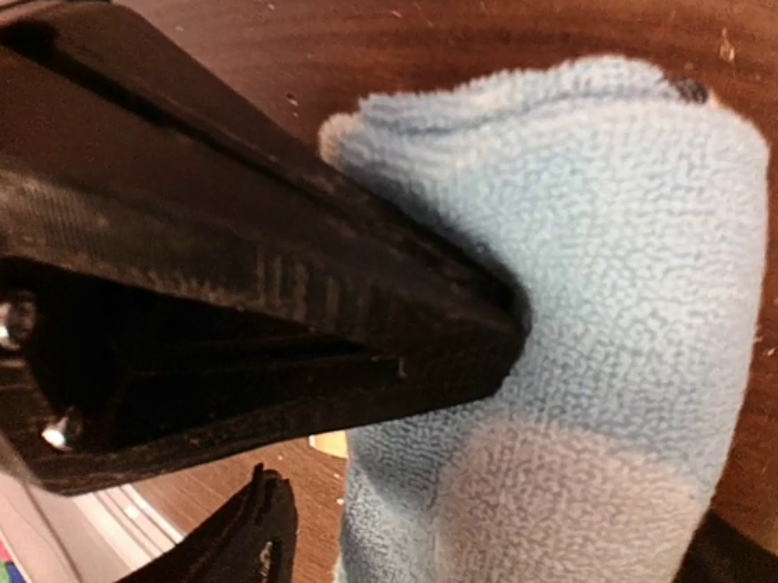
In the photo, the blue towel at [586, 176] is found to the right of the gripper.
